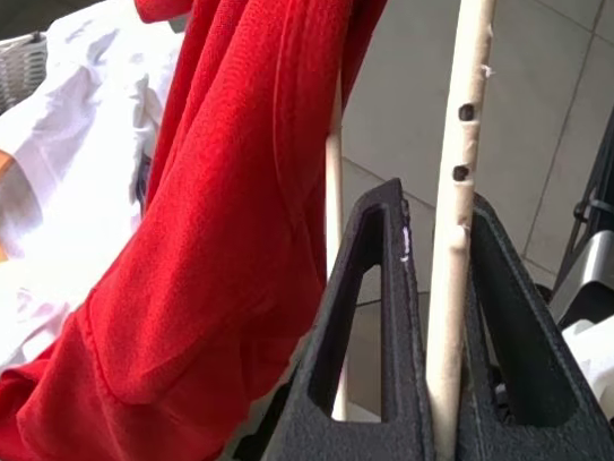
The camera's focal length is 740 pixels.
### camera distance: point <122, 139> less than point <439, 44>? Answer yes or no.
yes

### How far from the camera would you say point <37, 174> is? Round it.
approximately 64 cm

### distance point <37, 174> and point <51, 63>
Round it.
approximately 11 cm

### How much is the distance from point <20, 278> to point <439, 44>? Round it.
approximately 101 cm

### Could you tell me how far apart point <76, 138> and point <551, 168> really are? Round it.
approximately 90 cm

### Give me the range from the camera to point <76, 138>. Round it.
approximately 66 cm

